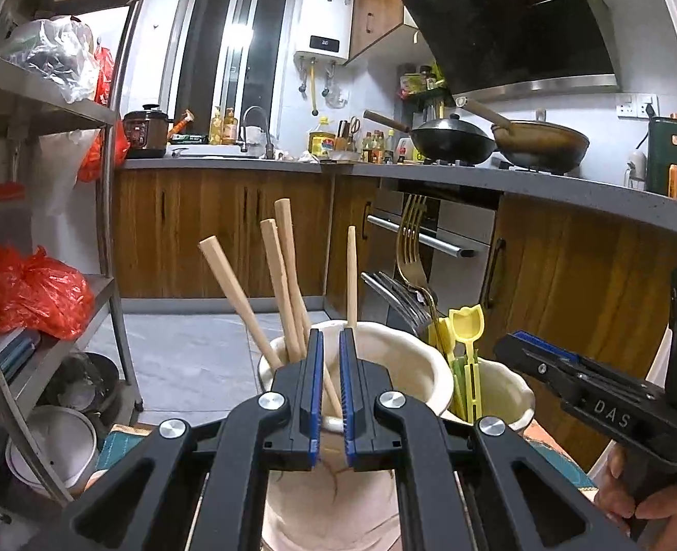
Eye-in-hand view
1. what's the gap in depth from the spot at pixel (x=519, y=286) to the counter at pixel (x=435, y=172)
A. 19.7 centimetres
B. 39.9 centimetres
A
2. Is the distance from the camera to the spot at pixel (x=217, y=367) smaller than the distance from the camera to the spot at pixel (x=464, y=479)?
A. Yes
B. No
B
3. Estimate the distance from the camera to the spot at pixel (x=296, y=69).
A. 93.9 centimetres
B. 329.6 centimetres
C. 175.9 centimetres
C
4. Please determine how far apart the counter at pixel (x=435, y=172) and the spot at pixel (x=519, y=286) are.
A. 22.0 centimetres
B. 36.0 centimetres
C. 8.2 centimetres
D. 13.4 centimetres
B
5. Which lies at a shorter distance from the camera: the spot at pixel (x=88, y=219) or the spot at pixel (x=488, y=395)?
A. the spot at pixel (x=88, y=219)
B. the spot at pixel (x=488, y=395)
B
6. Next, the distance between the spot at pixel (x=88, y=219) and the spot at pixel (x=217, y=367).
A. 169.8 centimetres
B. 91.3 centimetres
B
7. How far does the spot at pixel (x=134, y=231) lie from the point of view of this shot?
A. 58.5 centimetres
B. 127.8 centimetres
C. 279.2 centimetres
B
